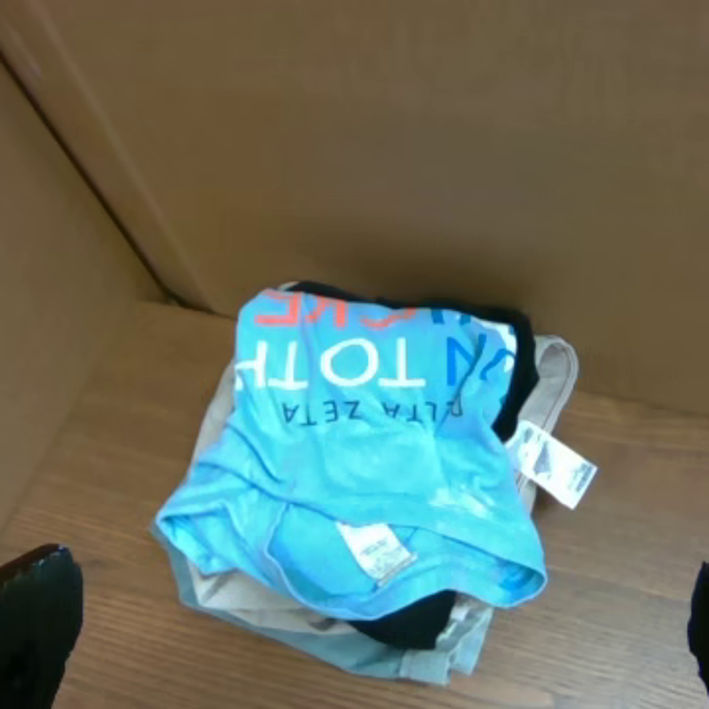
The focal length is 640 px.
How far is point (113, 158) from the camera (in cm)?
47.7
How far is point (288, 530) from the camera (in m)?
0.384
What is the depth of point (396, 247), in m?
0.469
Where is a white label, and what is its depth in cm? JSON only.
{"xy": [381, 554], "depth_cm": 37.4}
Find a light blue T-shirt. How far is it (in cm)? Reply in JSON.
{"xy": [359, 444], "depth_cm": 41.0}
